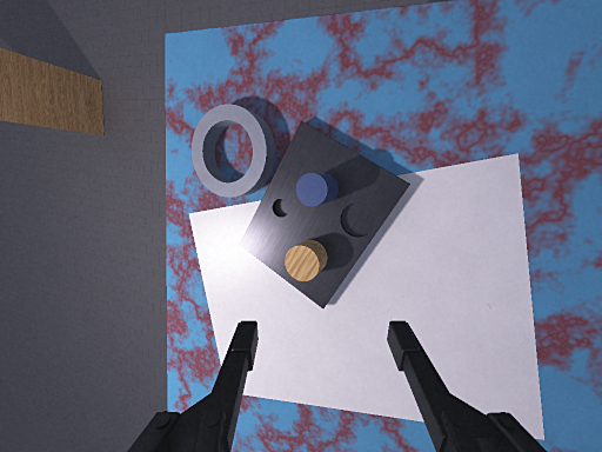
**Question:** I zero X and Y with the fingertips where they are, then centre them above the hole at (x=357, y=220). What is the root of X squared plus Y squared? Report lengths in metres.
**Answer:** 0.03 meters.

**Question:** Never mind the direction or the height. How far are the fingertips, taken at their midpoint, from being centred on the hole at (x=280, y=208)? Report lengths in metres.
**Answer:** 0.12 meters.

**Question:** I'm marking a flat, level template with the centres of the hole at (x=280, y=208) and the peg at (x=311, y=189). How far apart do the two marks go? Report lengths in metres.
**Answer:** 0.06 meters.

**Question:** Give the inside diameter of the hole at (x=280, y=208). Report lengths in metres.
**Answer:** 0.02 meters.

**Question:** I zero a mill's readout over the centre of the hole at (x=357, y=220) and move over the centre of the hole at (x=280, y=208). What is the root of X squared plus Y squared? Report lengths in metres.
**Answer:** 0.10 meters.

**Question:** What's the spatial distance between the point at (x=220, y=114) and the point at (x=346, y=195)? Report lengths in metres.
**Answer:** 0.18 meters.

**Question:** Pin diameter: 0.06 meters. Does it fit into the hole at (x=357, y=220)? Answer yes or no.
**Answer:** No.

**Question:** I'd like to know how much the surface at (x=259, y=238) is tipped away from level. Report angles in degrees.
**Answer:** 0°.

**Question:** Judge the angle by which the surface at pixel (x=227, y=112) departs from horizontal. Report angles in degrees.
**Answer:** 0°.

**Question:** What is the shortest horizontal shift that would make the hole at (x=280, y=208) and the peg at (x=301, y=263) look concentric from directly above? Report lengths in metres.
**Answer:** 0.07 meters.

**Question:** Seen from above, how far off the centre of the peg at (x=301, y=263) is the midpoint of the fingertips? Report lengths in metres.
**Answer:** 0.08 meters.

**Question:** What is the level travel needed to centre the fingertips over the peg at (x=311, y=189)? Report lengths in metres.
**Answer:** 0.08 meters.

